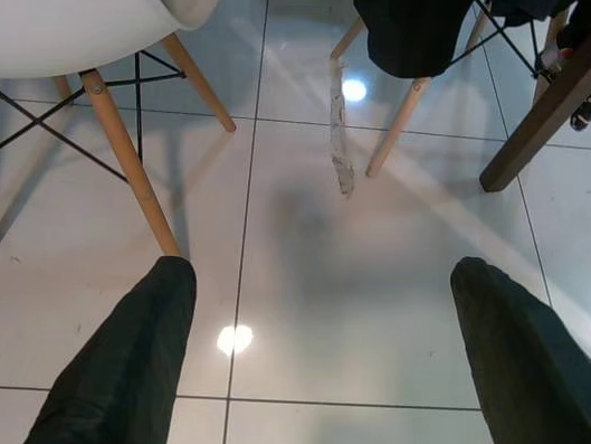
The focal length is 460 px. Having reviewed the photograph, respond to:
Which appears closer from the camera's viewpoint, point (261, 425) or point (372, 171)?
point (261, 425)

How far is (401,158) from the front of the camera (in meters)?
0.920

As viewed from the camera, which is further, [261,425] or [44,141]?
[44,141]

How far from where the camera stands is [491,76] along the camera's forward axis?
1052mm

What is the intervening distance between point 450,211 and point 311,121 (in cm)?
33.1

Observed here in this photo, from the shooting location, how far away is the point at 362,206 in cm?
85.9

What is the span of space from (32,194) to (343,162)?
569mm

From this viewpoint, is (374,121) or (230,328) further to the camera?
(374,121)

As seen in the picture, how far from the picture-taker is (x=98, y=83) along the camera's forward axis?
0.506 metres

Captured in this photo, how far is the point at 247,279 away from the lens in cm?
76.8

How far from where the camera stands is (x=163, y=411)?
76 millimetres

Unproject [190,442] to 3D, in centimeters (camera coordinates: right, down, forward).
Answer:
(-14.7, 30.9, 63.9)

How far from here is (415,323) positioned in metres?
0.761

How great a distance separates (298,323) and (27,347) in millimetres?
412

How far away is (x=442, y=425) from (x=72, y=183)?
0.734 metres

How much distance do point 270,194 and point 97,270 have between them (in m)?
0.325

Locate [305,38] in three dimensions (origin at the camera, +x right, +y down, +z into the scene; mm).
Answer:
(24, -425, 1055)

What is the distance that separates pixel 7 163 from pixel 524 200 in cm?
98.0

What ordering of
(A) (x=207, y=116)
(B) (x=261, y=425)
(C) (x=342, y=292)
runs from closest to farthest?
1. (B) (x=261, y=425)
2. (C) (x=342, y=292)
3. (A) (x=207, y=116)

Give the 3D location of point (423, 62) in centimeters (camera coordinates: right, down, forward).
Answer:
(18.4, -22.9, 65.3)

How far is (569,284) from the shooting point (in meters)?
0.827

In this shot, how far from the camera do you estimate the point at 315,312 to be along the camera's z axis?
753 mm

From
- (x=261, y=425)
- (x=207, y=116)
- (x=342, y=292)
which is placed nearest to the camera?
(x=261, y=425)
